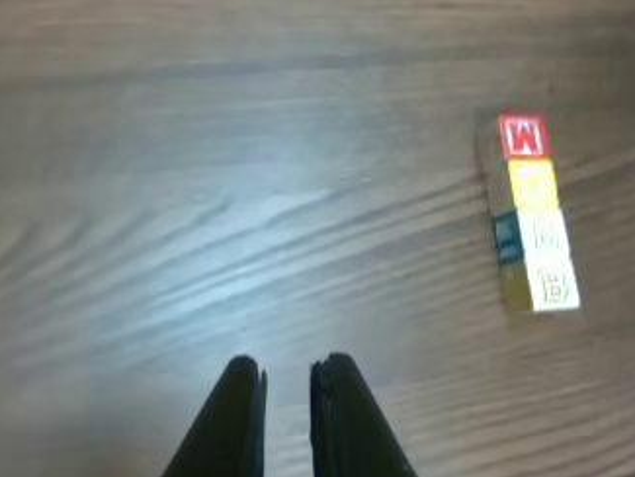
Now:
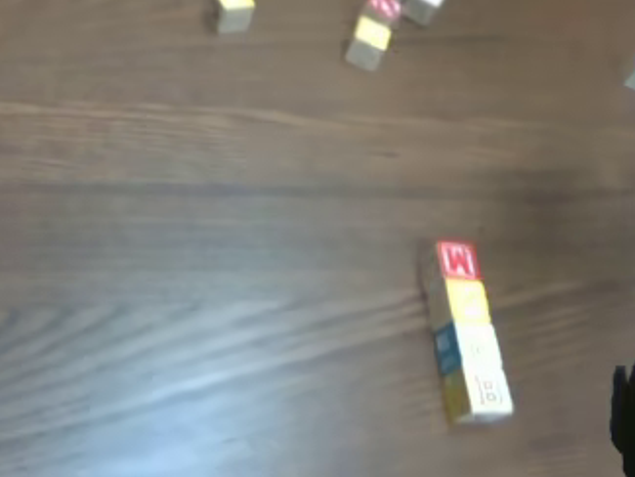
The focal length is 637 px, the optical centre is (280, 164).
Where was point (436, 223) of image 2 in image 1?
[499, 87]
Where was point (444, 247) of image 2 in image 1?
[508, 123]
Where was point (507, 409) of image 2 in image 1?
[572, 302]
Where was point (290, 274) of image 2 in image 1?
[330, 162]
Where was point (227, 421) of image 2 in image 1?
[267, 328]
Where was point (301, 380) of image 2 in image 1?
[346, 279]
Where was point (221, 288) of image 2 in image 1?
[253, 183]
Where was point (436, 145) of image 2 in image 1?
out of view
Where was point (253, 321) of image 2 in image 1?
[290, 219]
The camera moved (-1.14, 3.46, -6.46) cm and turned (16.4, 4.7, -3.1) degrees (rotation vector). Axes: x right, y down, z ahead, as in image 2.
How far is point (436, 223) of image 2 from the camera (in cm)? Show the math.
In image 1: (499, 87)
Lens distortion: small
Without the rotation = (499, 87) rotated by (-16.4, -4.7, 3.1) degrees = (442, 281)
Disparity in y = 281 − 223 = 58 px
Pixels from centre = 281 − 164 = 117 px
Depth = (focal length × move down − pixels from centre × move ahead) ÷ disparity = (637 × 3.46 − 117 × (-6.46)) ÷ 58 = (2204.02 − (-755.82)) ÷ 58 = 2959.84 ÷ 58 = 51.0 cm
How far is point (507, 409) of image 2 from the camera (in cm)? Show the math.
In image 1: (572, 302)
Lens distortion: small
Without the rotation = (572, 302) rotated by (-16.4, -4.7, 3.1) degrees = (526, 519)
Disparity in y = 519 − 409 = 110 px
Pixels from centre = 519 − 164 = 355 px
Depth = (focal length × move down − pixels from centre × move ahead) ÷ disparity = (637 × 3.46 − 355 × (-6.46)) ÷ 110 = (2204.02 − (-2293.3)) ÷ 110 = 4497.32 ÷ 110 = 40.9 cm
